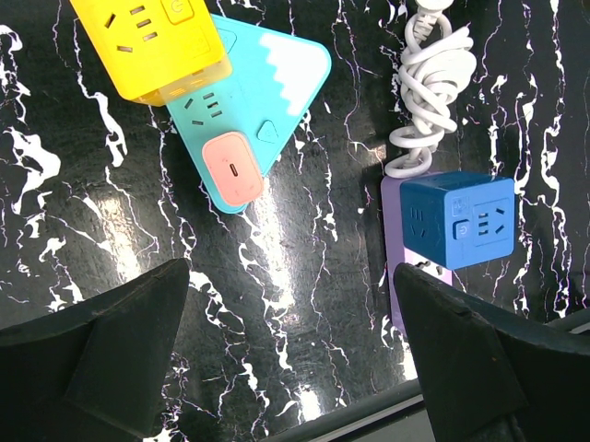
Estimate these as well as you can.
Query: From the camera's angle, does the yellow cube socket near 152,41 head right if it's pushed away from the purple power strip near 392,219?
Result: no
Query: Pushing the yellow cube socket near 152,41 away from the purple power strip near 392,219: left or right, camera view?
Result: left
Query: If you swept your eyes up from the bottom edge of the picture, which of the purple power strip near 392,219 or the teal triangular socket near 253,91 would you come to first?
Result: the purple power strip
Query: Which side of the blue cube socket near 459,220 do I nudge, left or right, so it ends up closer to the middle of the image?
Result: right
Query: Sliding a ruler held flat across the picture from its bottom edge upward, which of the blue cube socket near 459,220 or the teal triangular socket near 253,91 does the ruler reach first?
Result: the blue cube socket
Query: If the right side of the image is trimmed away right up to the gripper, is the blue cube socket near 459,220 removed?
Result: yes
